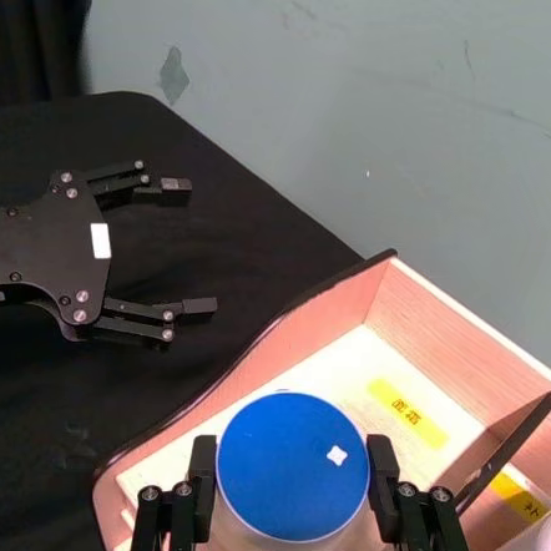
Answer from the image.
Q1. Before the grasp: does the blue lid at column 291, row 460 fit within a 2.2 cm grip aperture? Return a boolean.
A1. false

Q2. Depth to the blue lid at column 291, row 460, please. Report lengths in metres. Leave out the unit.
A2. 0.158

